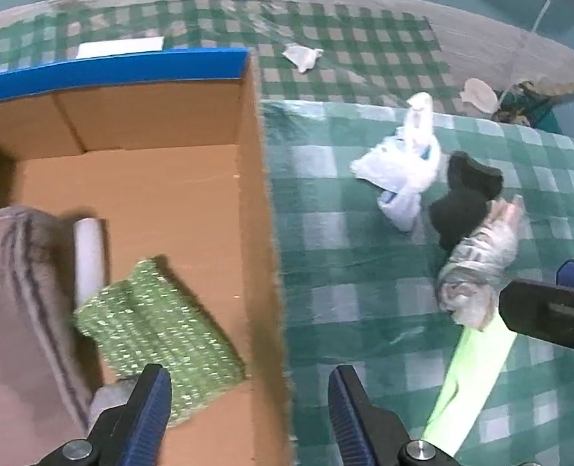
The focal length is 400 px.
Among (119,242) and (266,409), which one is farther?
(119,242)

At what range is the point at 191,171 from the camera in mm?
300

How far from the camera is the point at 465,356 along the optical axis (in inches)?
11.52

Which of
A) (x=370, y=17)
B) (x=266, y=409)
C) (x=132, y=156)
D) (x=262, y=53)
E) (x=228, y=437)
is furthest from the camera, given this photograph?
(x=370, y=17)

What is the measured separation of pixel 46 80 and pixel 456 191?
308 millimetres

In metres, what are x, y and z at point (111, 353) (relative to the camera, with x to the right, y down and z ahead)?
(-0.114, 0.078, 0.234)

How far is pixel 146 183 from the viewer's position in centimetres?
29.0

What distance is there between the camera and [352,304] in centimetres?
29.2

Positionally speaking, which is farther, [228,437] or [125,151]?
[125,151]

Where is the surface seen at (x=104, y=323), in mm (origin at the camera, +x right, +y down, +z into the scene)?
(-118, 58, 234)

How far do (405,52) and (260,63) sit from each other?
0.349 metres

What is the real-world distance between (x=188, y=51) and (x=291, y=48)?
637 millimetres

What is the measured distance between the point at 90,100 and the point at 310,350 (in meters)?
0.230

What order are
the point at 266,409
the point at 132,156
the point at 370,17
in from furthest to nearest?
the point at 370,17 → the point at 132,156 → the point at 266,409

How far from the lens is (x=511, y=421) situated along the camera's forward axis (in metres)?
0.286

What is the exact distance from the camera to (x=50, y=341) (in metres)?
0.205

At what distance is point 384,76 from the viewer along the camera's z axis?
811mm

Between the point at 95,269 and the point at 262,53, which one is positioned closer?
the point at 95,269

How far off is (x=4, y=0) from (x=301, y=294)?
94.5cm

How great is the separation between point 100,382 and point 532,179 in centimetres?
44.8

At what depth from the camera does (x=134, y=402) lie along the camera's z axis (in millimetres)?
90

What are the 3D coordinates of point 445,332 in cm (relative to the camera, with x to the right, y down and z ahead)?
(13.1, 7.8, 29.9)

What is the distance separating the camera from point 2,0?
62.8 cm
